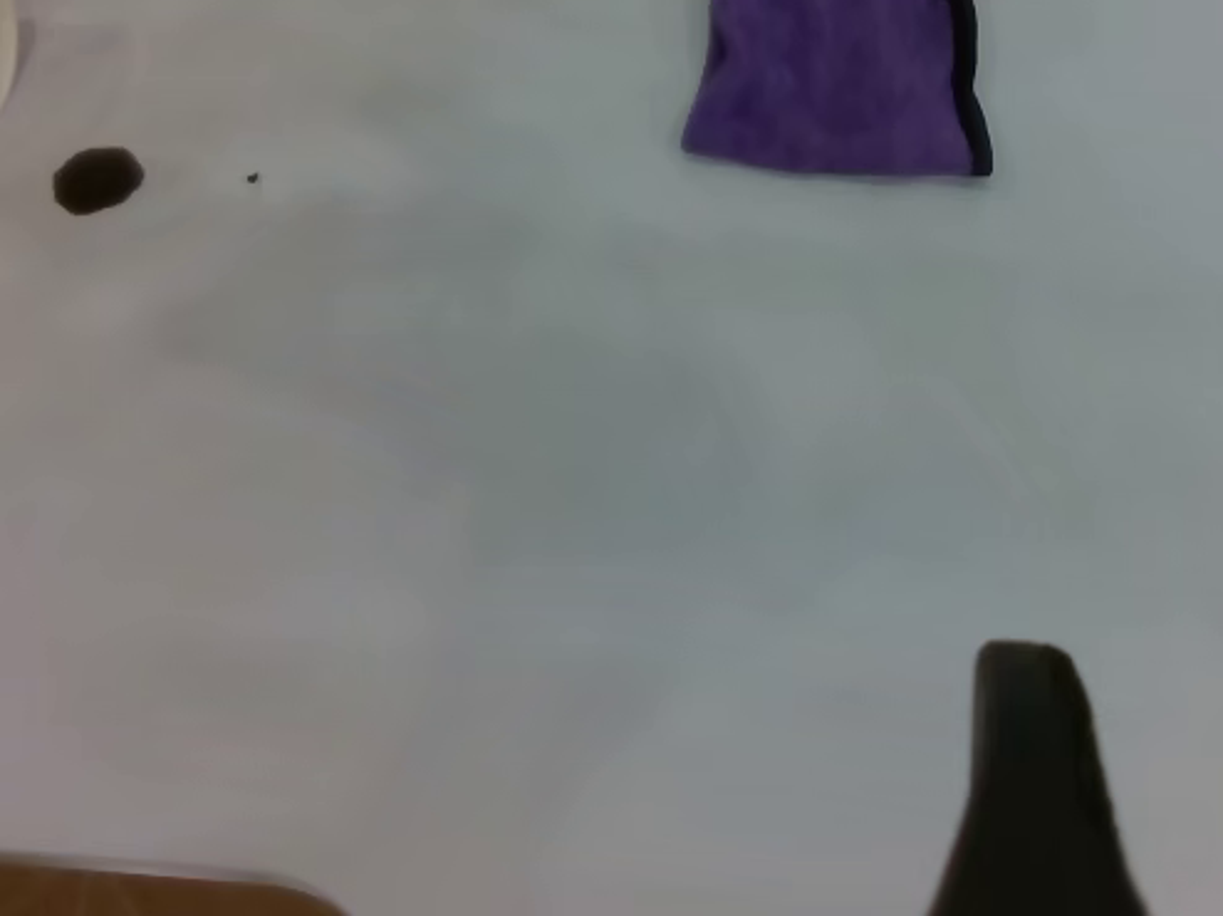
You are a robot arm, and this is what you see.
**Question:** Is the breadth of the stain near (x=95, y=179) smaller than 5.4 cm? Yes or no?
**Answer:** Yes.

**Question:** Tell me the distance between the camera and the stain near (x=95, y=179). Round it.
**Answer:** Approx. 56 cm.

